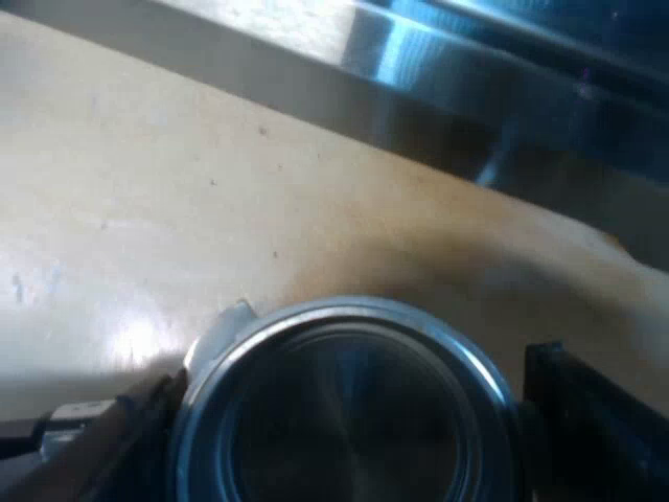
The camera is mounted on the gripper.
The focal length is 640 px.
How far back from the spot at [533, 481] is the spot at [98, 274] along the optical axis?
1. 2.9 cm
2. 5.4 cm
2.
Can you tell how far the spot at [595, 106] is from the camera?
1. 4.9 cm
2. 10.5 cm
2.
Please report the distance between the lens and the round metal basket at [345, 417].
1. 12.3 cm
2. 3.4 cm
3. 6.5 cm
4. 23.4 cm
1.
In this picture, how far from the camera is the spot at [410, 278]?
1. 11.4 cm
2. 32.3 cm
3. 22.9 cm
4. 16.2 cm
4.
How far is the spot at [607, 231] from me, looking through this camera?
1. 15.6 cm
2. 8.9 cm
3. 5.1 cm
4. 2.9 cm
1.
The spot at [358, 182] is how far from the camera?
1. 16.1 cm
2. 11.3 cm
1.
